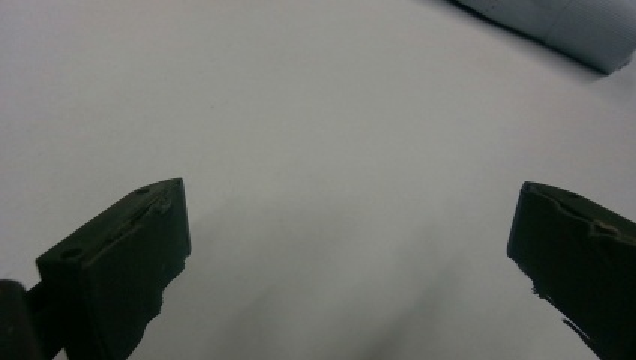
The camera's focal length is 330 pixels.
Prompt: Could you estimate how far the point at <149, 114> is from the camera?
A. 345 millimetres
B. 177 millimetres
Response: B

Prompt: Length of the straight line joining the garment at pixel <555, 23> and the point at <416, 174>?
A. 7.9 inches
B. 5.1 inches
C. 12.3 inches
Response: A

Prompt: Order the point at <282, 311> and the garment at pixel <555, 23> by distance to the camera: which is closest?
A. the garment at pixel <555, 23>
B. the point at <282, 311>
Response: B

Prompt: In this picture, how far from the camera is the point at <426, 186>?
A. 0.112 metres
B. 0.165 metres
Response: B

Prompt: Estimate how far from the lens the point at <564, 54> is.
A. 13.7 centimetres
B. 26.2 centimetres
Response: B

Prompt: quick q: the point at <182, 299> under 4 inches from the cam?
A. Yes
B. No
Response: B

